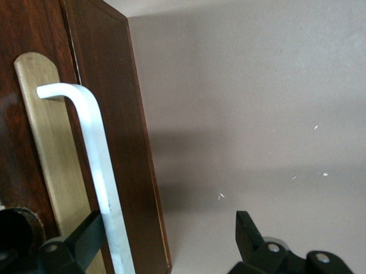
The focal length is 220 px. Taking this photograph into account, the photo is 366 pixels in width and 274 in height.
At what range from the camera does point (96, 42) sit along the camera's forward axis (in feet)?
0.660

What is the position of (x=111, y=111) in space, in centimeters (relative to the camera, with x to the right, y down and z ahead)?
(-7.1, -2.7, 21.3)

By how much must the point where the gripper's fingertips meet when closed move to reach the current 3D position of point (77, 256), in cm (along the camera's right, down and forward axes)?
(-4.4, -0.3, -5.3)

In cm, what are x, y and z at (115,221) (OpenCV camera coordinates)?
(-4.3, 5.2, 13.9)

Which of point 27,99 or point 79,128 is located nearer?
point 27,99

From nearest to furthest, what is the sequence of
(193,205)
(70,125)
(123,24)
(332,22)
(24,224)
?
(24,224) < (70,125) < (332,22) < (123,24) < (193,205)

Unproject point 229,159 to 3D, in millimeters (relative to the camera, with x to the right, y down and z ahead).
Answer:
(55, 25, 268)

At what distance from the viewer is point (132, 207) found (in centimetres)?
23.0

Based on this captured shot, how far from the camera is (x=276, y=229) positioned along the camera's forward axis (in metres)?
0.270

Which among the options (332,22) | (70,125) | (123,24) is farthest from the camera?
(123,24)

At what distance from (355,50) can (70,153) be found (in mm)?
273

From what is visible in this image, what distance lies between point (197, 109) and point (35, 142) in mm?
176

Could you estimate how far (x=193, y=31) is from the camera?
0.826 feet

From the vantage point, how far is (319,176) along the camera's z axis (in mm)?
246

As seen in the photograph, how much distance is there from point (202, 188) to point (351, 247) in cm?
18.2

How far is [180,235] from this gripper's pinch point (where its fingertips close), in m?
0.157

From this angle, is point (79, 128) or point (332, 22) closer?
point (79, 128)

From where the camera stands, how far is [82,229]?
12.2 cm

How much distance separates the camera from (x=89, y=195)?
16.3 centimetres

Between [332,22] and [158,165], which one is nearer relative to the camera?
[332,22]

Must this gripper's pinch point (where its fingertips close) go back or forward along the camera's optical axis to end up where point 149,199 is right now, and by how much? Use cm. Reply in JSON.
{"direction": "forward", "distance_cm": 10.7}

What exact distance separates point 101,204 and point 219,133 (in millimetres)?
167

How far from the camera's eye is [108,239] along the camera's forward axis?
0.140 metres

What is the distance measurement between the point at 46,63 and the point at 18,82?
0.079 ft

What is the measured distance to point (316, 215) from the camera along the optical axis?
25.5 centimetres

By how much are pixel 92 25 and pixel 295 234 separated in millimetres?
314

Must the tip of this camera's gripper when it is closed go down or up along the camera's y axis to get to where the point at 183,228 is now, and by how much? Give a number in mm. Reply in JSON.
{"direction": "down", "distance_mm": 60}
